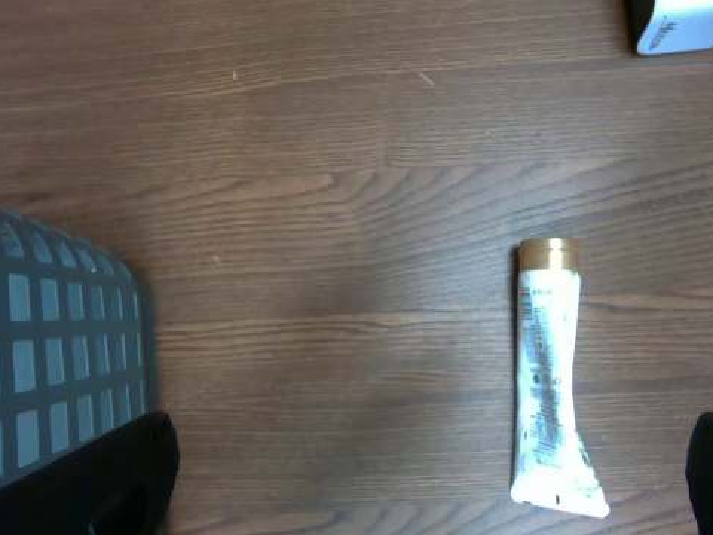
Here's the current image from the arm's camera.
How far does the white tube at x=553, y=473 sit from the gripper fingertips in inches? About 12.2 inches.
